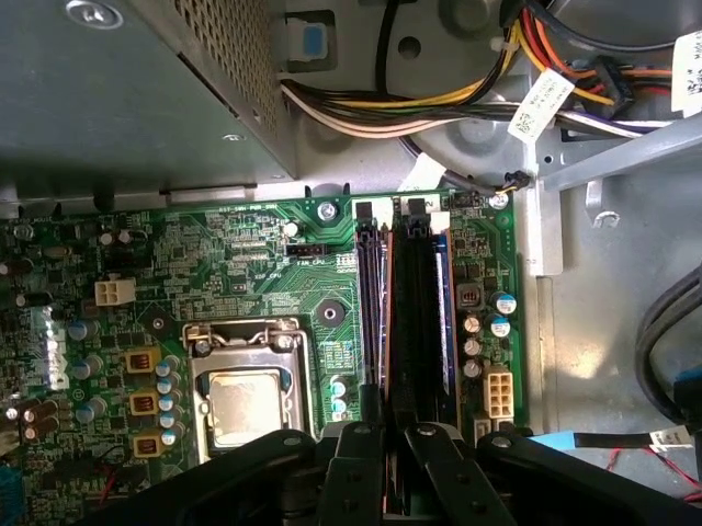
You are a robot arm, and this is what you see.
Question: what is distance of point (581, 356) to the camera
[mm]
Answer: 201 millimetres.

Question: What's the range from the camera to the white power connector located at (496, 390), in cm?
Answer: 17.6 centimetres.

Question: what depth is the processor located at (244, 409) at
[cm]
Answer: 18.4 centimetres.

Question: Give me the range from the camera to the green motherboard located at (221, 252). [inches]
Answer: 7.3 inches.

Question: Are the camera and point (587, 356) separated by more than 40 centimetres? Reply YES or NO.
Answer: NO.

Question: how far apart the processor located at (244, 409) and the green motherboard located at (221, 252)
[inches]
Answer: 2.7 inches.

